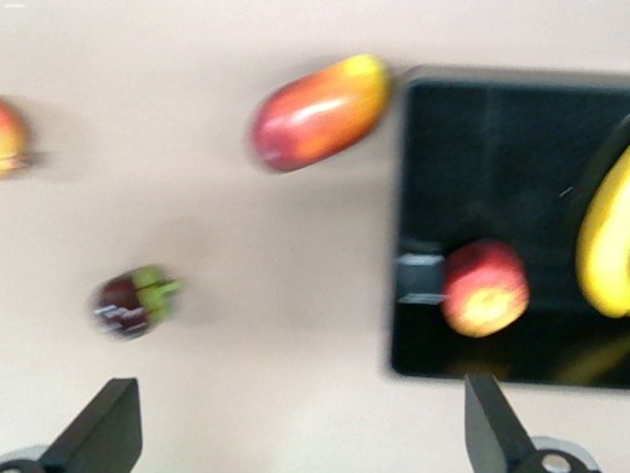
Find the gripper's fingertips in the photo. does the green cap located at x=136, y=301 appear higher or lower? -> In the photo, the green cap located at x=136, y=301 appears higher than the gripper's fingertips.
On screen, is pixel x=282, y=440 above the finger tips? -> No.
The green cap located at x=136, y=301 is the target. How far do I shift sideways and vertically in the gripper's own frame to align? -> Go 17.5cm left and 7.6cm down.
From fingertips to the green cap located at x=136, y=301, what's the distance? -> I estimate 37.9cm.
